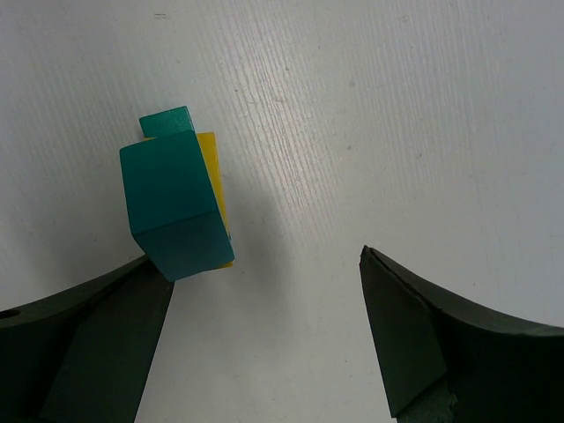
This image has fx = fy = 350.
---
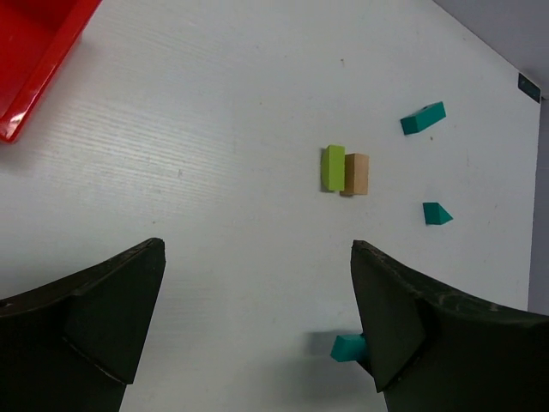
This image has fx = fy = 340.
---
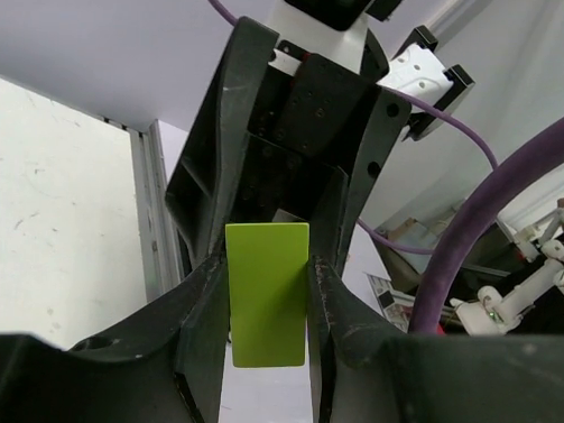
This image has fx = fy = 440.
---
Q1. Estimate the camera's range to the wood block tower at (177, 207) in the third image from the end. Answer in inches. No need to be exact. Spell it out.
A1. four inches

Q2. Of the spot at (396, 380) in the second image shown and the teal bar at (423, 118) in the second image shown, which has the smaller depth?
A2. the spot at (396, 380) in the second image shown

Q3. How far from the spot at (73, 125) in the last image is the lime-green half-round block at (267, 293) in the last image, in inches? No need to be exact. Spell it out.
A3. twenty-two inches

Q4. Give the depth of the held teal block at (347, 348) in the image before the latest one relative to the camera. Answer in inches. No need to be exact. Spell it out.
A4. fourteen inches

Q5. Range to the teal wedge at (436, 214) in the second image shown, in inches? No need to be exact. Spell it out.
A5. twenty inches

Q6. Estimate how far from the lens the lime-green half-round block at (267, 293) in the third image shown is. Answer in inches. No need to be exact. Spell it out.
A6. five inches

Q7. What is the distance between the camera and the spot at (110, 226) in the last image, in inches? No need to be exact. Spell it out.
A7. twenty-one inches

